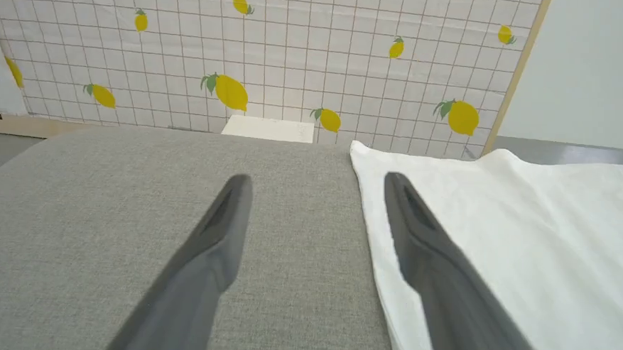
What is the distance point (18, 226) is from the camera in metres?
0.260

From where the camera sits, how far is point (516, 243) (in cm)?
27.8

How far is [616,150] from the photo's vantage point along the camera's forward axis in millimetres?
1143

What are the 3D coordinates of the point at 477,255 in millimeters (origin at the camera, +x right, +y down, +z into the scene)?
(122, 60, 261)

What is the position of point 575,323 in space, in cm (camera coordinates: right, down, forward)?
(16.5, 9.3, 22.0)

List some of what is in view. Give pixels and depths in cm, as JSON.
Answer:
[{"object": "lemon-patterned wall", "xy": [276, 23], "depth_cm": 79.7}, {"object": "white cloth", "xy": [561, 271], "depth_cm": 25.6}]

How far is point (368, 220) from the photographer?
28.6cm

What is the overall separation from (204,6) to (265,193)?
2.145 feet

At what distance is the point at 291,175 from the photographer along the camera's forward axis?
344 mm

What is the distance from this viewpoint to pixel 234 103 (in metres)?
0.919

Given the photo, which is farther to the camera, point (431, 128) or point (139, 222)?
point (431, 128)

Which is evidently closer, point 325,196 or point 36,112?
point 325,196

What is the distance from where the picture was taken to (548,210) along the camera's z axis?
0.321 metres

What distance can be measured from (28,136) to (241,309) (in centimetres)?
116.3

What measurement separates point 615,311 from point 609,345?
34 millimetres

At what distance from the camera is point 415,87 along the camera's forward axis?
871 mm

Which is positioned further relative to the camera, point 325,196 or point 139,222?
point 325,196

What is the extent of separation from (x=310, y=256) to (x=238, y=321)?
6.8 centimetres
